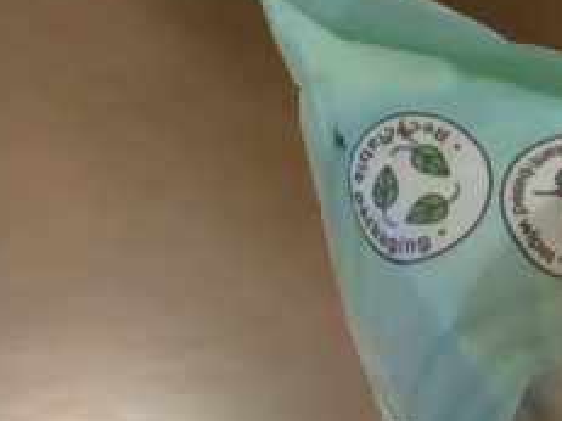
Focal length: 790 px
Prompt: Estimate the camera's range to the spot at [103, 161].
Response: 16.8 cm

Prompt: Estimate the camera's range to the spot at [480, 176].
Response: 7.9 cm

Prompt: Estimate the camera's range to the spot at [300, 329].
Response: 17.4 cm

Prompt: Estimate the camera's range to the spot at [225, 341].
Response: 17.5 cm

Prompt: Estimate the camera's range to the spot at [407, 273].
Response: 8.0 cm

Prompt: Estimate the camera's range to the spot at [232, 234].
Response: 17.1 cm

